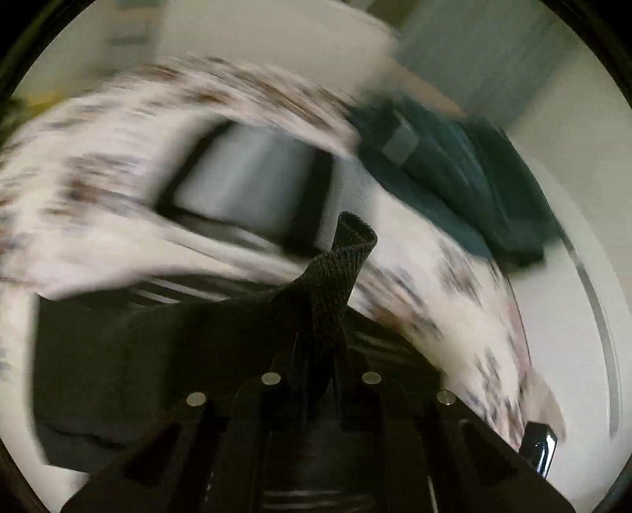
1. Let me check the distance from the spot at (219,223) to the dark teal garment at (454,165).
Roughly 0.603 m.
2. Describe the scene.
A black gripper is pinching a raised fold of dark, ribbed-looking fabric. Beneath and behind it is a white cloth with a brownish and grey floral pattern, with a grey and black striped piece of fabric and a bunched dark teal one lying on it. The view is slightly blurry and has dark, rounded corners.
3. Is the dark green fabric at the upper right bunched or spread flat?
Bunched
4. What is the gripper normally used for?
Grasping and holding objects
